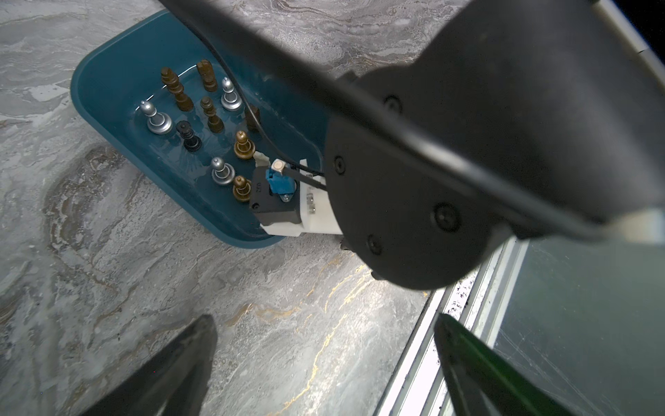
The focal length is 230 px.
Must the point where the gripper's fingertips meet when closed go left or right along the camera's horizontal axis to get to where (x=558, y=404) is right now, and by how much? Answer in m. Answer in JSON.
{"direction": "right", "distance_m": 0.056}

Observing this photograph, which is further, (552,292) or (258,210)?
(552,292)

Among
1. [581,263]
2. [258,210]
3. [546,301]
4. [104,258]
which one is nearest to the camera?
[258,210]

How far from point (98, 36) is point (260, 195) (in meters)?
0.336

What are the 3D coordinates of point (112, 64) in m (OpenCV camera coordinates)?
(-0.212, -0.121, 0.227)

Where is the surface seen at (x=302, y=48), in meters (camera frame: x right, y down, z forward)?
(-0.037, -0.203, 0.340)

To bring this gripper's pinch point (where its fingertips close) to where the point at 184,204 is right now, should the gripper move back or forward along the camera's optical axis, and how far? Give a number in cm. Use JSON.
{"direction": "forward", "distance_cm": 9.6}

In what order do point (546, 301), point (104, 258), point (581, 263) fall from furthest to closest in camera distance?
point (581, 263), point (546, 301), point (104, 258)

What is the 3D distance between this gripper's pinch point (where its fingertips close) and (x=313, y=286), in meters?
0.167

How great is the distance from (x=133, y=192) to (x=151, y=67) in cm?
13.1

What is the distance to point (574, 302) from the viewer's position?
30.6cm

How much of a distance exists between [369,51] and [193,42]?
24.4 centimetres

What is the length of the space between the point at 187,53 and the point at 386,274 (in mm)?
334

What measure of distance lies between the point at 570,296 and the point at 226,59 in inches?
21.02

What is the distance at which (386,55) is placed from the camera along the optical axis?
367 millimetres

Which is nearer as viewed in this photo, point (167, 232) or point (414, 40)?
point (167, 232)

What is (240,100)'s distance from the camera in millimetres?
290

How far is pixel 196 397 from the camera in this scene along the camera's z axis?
3.23 inches

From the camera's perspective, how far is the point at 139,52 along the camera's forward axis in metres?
0.241

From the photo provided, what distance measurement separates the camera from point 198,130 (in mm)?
276

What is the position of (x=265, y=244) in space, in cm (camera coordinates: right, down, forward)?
(-5.2, 3.7, 19.6)

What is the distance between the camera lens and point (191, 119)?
278 millimetres

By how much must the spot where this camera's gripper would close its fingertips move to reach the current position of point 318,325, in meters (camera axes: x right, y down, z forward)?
(-0.011, 0.076, 0.151)

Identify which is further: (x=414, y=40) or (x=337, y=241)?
(x=414, y=40)

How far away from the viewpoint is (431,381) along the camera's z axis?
0.828 ft

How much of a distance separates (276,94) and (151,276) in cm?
22.7

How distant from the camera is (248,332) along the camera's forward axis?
0.233 m
